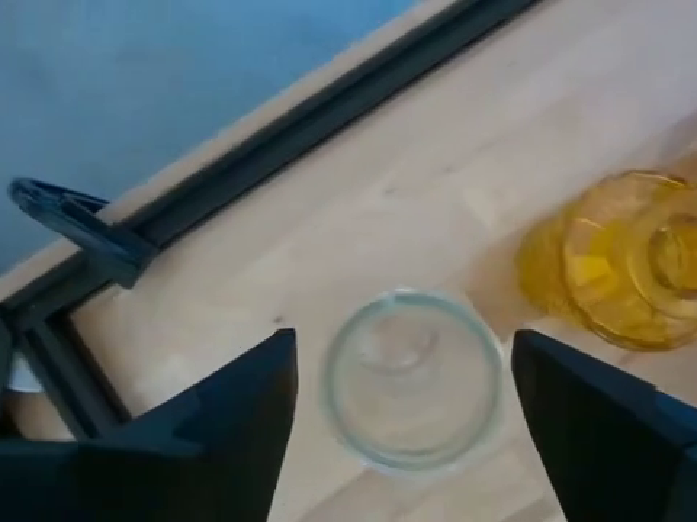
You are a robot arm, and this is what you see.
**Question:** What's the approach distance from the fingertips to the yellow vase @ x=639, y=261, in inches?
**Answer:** 2.3 in

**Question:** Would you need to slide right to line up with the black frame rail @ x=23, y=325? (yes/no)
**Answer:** no

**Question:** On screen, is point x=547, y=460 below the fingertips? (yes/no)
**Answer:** yes

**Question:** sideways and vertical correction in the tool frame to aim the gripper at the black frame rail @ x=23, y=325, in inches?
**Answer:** 7.5 in left, 2.3 in down

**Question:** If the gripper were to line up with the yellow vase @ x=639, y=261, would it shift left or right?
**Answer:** right

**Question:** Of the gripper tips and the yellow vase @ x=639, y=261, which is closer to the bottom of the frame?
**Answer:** the gripper tips

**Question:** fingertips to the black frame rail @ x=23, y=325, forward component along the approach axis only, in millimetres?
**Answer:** 124 mm

